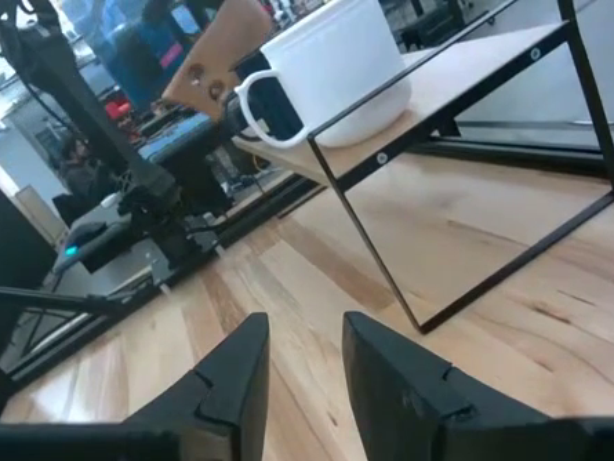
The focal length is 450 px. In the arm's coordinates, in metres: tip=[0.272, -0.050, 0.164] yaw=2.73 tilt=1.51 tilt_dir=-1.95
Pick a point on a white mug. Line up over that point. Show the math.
White mug: at (333, 55)
Going straight down, the gripper lands: below the image
Offset right in the image ≈ 0.058 m
Offset up in the image ≈ 0.227 m
Image right, in the arm's axes = (cos(yaw), sin(yaw)) = (cos(2.73), sin(2.73)) = (-0.916, 0.400)
Image up, in the arm's axes = (-sin(yaw), cos(yaw)) = (-0.400, -0.916)
Move = offset right · image right + offset up · image up = 0.058 · (-0.916, 0.400) + 0.227 · (-0.400, -0.916) = (-0.144, -0.185) m
Goal = tip + move = (0.272, -0.050) + (-0.144, -0.185) = (0.128, -0.235) m
Distance to move = √((-0.144)² + (-0.185)²) = 0.234 m
Lined up before the move (within 0.02 m)? 0.234 ≥ 0.02, so no
